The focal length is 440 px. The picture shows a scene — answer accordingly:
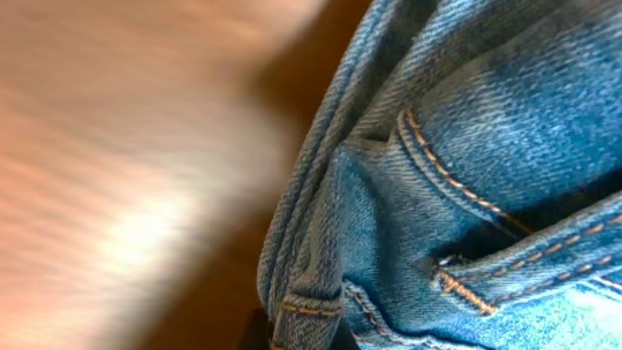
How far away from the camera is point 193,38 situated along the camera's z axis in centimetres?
9.9

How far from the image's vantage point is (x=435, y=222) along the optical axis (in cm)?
11.6

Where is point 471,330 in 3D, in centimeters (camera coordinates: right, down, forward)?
(4.8, 4.6, 13.1)

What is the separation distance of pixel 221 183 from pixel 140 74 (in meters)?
0.034

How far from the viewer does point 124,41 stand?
9.8 centimetres

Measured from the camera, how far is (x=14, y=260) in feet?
0.401

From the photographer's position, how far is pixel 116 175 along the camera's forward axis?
113 mm

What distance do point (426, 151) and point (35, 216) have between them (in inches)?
4.13

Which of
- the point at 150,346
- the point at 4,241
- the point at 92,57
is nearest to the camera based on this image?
the point at 92,57

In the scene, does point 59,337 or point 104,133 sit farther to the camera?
point 59,337

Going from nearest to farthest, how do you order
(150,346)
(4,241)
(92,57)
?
(92,57), (4,241), (150,346)

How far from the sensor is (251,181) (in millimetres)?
116

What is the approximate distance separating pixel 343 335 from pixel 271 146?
5.2cm

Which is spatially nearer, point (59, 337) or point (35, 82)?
point (35, 82)

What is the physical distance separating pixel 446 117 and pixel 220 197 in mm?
61

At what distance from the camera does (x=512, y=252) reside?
120mm

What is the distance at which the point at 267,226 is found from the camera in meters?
0.123

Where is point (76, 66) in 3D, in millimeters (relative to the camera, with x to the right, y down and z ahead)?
(-55, -25, 99)

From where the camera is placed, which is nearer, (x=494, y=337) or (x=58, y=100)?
(x=58, y=100)

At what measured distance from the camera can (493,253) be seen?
0.120 metres

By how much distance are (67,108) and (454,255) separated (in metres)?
0.106

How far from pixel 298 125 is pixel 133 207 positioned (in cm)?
5.0

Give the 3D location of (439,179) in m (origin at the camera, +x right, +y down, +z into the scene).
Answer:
(0.032, 0.001, 0.110)
